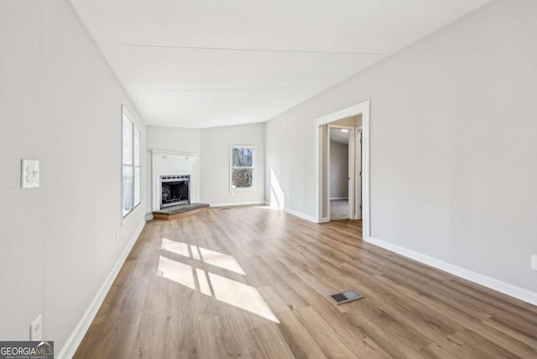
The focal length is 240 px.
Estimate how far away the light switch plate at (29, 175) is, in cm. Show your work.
Edges: (30, 159), (30, 188)
Actual size ≈ 12.9 cm
Size in the image = 188 - 159 = 29 px
Depth = focal length · actual size / size in the image = 240 · 12.9 / 29 = 106.8 cm
